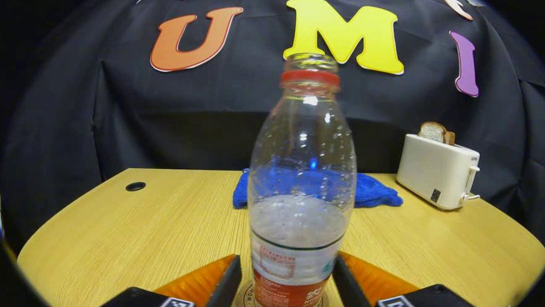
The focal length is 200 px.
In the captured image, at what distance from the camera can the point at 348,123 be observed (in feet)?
1.57

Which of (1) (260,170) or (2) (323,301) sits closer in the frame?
(1) (260,170)

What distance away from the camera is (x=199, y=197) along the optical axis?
0.37 metres

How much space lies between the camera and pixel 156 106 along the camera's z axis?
0.49 metres

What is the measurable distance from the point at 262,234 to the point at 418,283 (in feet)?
0.71

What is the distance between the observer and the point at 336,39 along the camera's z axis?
0.43m

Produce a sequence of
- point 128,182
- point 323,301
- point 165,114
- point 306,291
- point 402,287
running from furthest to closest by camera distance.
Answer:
1. point 165,114
2. point 128,182
3. point 323,301
4. point 306,291
5. point 402,287

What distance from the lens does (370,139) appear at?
19.39 inches

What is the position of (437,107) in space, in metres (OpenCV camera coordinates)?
(0.522, -0.196, 0.454)

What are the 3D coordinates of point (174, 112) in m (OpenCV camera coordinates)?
(-0.273, -0.137, 0.493)

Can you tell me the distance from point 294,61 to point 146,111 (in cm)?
56.6

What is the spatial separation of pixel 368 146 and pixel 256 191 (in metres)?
0.49

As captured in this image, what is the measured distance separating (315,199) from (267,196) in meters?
0.02

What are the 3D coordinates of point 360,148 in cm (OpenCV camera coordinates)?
(24.1, -2.1, 50.4)

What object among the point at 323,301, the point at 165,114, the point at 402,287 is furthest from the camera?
the point at 165,114

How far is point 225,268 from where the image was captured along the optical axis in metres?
0.11

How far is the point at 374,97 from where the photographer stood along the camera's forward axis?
18.12 inches

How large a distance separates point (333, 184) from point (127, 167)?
707 millimetres

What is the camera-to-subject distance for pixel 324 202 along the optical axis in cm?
8.7

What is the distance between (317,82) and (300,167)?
0.162 feet

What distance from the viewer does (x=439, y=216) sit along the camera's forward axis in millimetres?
279

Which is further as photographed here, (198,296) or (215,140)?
(215,140)
